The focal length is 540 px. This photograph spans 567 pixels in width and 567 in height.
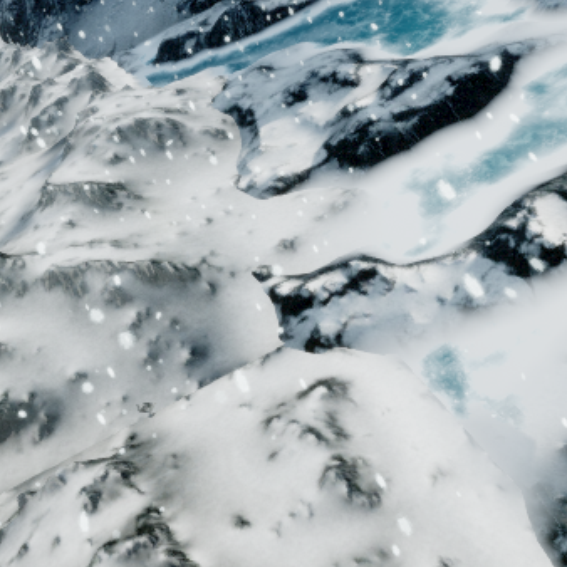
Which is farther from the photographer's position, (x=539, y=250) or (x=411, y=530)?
(x=539, y=250)

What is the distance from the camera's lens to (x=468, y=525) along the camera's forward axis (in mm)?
3852

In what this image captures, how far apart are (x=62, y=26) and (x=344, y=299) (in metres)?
16.1

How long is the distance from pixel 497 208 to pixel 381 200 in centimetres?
139

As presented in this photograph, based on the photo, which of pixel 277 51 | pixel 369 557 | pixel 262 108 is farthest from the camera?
pixel 277 51

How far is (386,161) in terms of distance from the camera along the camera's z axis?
697 cm

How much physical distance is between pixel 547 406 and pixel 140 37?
1428 centimetres

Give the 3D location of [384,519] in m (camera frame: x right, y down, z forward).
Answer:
(0.72, 1.69, 3.88)

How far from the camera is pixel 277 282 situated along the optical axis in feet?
20.0

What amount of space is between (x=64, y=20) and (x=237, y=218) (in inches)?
553

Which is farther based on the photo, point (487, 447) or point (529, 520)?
point (487, 447)

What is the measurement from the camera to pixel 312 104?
839 cm

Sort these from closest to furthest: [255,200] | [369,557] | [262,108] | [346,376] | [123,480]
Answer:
[369,557], [123,480], [346,376], [255,200], [262,108]

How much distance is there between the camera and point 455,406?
475cm

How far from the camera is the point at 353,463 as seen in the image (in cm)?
417

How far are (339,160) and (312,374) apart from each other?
333 cm

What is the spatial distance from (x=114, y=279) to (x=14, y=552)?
308 cm

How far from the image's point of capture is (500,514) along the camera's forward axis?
12.9 feet

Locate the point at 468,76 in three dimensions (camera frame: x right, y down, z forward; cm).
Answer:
(230, -259, 692)

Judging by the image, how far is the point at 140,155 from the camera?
8.67 meters

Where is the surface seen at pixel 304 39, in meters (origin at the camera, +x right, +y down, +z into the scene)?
(0.41, -5.00, 11.11)

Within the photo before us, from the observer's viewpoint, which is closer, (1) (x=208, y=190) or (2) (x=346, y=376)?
(2) (x=346, y=376)

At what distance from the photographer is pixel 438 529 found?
3.84 m
